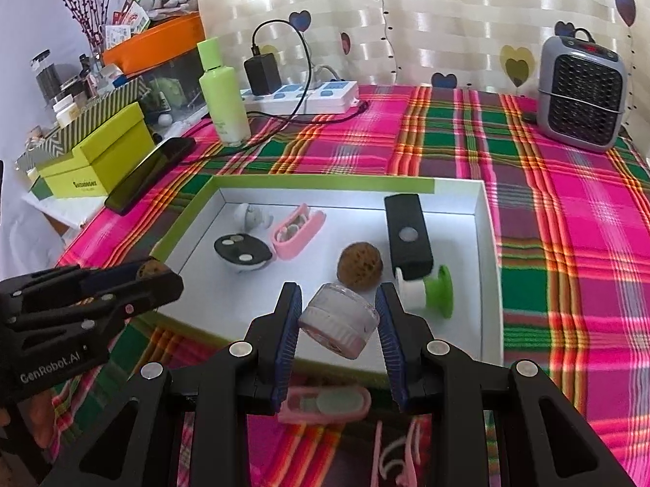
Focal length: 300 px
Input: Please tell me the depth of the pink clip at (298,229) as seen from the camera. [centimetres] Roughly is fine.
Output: about 23 centimetres
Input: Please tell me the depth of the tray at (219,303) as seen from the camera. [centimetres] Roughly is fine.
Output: about 21 centimetres
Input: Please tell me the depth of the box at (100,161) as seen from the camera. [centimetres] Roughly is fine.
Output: about 36 centimetres
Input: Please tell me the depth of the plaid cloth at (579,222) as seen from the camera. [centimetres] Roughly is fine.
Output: about 20 centimetres
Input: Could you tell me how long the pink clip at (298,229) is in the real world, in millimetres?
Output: about 46 millimetres
